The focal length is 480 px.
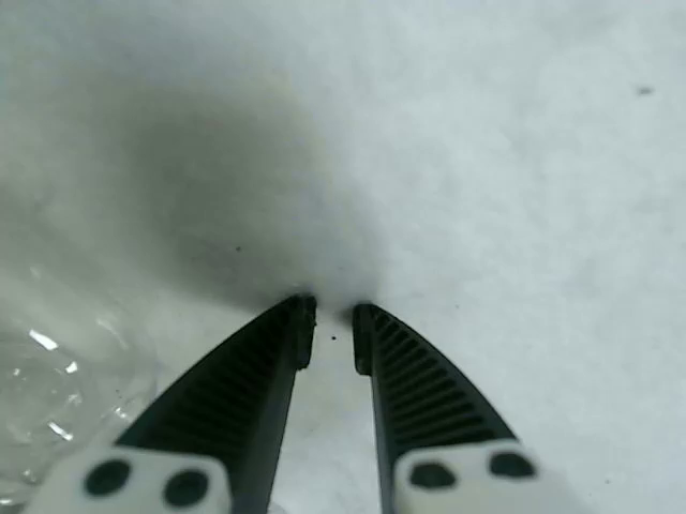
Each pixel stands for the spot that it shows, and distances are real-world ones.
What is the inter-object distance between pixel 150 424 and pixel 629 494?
0.181 m

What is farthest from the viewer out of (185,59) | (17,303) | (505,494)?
(17,303)

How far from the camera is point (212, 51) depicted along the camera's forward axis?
0.096 meters

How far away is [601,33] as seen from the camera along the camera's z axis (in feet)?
0.297

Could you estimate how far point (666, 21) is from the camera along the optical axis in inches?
3.48

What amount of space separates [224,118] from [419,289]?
0.065m

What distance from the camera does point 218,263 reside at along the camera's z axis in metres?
0.129

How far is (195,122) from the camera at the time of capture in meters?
0.105

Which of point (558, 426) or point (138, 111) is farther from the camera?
point (558, 426)

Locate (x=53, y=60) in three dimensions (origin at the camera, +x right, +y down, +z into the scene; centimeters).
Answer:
(-6.1, -4.0, 9.9)

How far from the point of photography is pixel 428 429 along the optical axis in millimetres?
86

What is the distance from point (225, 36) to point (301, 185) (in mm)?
34

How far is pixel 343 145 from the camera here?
0.106 metres

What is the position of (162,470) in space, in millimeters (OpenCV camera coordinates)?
(-28, 31, 70)

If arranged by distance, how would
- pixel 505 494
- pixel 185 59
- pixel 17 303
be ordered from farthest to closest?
pixel 17 303
pixel 185 59
pixel 505 494

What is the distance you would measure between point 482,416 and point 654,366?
0.276 ft

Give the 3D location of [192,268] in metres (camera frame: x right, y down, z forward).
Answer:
(-0.043, 0.003, 0.130)

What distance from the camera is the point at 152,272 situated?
13.1 centimetres

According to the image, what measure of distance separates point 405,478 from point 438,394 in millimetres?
24

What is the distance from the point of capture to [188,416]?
0.278 feet

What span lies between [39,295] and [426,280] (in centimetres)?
10.4

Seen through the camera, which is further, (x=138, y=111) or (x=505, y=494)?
(x=138, y=111)
